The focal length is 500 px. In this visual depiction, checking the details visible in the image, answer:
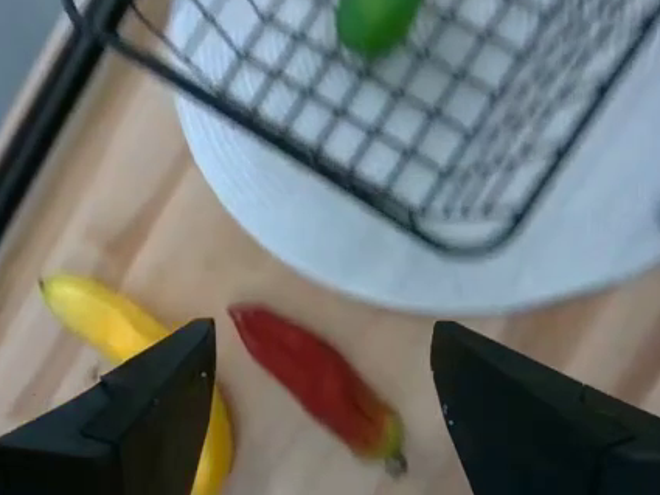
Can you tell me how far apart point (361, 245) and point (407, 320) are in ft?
0.18

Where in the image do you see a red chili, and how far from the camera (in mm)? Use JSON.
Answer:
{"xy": [312, 380], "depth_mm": 292}

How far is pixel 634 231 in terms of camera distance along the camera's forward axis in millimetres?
309

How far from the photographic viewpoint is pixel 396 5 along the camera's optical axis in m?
0.29

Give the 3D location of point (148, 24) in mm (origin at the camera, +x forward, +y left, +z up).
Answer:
(335, 124, 153)

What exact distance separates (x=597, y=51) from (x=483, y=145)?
85 mm

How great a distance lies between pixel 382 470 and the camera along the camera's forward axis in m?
0.32

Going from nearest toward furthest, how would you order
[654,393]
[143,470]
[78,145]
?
[143,470], [654,393], [78,145]

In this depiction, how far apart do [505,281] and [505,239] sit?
0.03m

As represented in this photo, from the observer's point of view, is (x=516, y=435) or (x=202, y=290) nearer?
(x=516, y=435)

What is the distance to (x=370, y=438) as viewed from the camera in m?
0.29

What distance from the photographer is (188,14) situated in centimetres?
33.9

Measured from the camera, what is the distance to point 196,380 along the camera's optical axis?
86 mm

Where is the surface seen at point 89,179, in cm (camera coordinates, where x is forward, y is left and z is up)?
(34.2, 17.0, 4.8)

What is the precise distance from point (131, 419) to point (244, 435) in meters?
0.28

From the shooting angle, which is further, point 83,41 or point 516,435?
point 83,41

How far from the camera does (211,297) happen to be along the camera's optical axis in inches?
12.98

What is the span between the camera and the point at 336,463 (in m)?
0.32

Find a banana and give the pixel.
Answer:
(137, 346)
